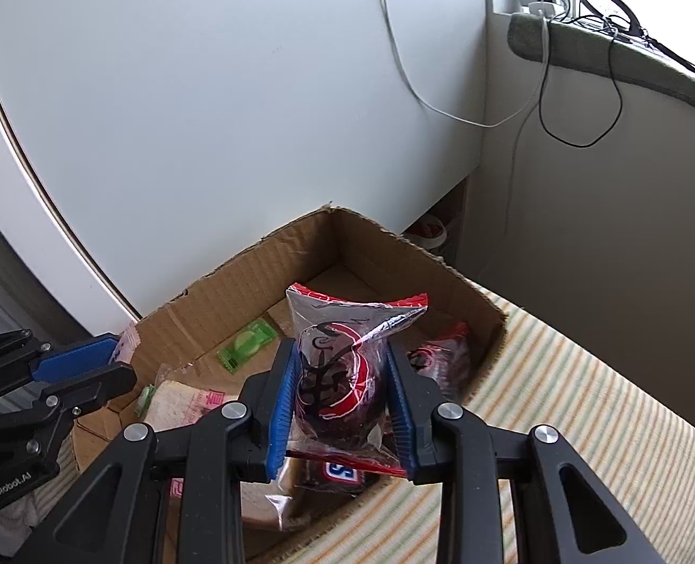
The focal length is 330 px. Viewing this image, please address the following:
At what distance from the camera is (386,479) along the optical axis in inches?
4.82

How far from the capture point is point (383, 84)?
31.3cm

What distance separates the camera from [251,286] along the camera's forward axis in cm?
24.4

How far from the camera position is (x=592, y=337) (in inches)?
22.91

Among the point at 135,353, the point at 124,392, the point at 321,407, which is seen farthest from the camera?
the point at 135,353

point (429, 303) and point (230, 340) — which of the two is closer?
point (429, 303)

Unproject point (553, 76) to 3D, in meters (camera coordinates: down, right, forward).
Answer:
(-0.319, 0.331, 0.364)

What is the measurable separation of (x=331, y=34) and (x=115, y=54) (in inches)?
7.43

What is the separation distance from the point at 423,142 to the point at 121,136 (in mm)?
378

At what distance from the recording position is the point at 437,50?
0.338 meters

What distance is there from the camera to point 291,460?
0.492 ft

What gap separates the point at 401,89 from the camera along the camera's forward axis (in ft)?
1.105

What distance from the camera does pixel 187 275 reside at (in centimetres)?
26.3

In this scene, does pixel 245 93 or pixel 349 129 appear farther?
pixel 349 129

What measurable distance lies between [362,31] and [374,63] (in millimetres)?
41

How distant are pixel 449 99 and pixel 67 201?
0.477m

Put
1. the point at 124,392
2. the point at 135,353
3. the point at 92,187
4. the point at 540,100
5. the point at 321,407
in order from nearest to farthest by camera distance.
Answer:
the point at 321,407 → the point at 124,392 → the point at 92,187 → the point at 135,353 → the point at 540,100

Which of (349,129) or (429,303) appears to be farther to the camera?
(349,129)

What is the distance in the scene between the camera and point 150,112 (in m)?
0.171

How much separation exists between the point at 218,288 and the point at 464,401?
0.179 meters

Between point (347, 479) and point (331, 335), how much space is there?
0.088 metres

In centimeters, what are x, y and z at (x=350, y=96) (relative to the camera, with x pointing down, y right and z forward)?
(-18.7, 0.4, 29.2)

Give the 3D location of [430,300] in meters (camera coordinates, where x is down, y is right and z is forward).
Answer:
(0.013, 0.056, 0.217)
